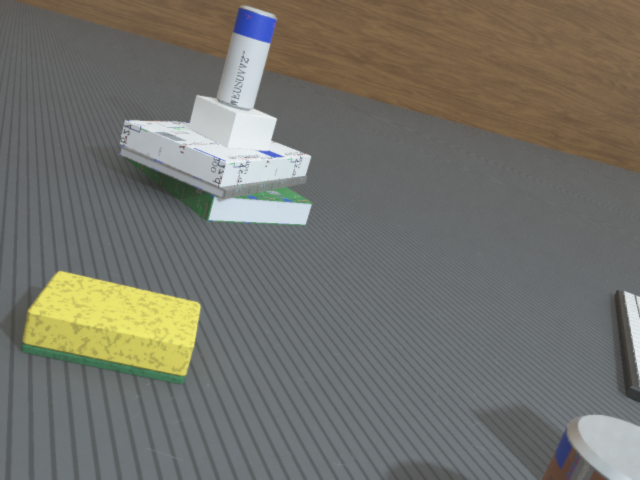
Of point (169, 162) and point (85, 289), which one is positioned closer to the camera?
point (85, 289)

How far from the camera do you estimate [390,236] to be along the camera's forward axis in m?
1.02

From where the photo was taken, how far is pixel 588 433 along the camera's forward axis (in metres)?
0.33

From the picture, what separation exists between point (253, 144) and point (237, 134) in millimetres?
38

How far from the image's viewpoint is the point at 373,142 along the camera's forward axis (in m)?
2.03

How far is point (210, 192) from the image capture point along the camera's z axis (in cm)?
82.1

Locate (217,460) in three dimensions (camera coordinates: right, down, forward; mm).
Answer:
(-62, 134, 399)

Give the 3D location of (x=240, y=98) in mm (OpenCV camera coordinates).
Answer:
(-109, -194, 899)

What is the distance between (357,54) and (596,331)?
10.109ft

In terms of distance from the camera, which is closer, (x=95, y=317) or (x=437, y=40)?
(x=95, y=317)

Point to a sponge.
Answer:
(112, 327)

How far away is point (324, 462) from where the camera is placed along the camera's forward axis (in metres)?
0.43

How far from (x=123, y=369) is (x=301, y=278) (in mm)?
305

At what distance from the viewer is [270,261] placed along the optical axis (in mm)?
756

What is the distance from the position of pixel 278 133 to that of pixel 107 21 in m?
1.94

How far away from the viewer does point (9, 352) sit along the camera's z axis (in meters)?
0.44

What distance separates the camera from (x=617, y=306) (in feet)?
3.27

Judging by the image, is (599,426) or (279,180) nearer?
(599,426)
